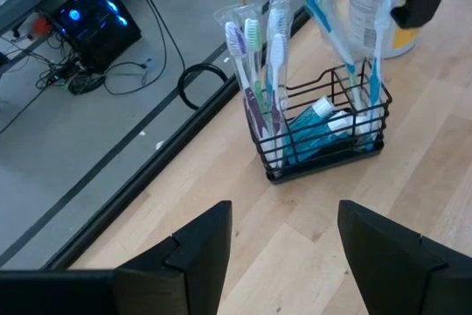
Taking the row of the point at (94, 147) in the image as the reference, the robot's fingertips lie below it.
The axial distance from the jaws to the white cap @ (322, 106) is 25 cm.
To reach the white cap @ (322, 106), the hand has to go right.
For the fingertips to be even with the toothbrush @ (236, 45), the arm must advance 18 cm.
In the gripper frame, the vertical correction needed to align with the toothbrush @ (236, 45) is 7 cm up.
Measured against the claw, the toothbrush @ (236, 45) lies left.
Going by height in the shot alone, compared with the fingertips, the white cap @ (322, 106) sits higher.
